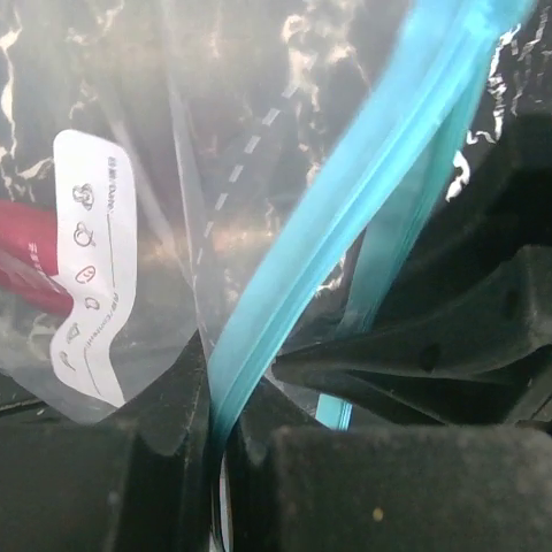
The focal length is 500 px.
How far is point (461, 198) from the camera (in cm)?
14.2
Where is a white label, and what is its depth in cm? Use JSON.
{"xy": [92, 167], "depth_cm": 31.3}
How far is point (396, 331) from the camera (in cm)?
14.9
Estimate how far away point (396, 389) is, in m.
0.17
